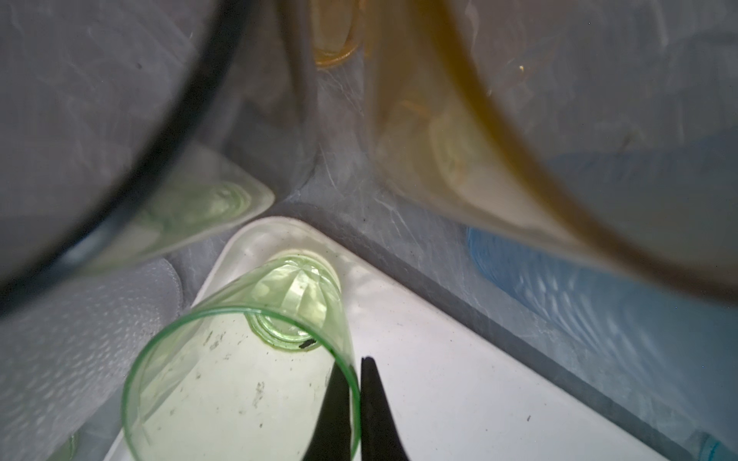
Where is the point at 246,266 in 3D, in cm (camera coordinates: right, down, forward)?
(-6.8, 2.4, 15.4)

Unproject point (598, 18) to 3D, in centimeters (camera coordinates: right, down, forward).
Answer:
(15.0, -12.0, 16.2)

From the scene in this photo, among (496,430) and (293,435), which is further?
(496,430)

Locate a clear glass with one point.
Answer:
(80, 339)

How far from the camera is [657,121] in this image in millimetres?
170

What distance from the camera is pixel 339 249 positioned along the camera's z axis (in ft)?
0.506

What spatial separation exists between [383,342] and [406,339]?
15mm

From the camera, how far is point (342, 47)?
0.153 metres

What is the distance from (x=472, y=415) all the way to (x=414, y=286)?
0.093m

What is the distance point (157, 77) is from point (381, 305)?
182mm

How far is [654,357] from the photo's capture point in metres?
0.062

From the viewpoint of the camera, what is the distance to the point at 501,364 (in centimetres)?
17.2

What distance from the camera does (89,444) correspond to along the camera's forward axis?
0.526 feet

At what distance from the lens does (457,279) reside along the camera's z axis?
0.553 feet

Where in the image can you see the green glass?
(239,359)

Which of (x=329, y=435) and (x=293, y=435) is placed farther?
(x=293, y=435)

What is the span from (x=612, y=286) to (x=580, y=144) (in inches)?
5.52

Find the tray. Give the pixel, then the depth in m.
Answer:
[459, 379], 0.171 m

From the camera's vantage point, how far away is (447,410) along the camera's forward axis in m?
0.173

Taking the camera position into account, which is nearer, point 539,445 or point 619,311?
point 619,311
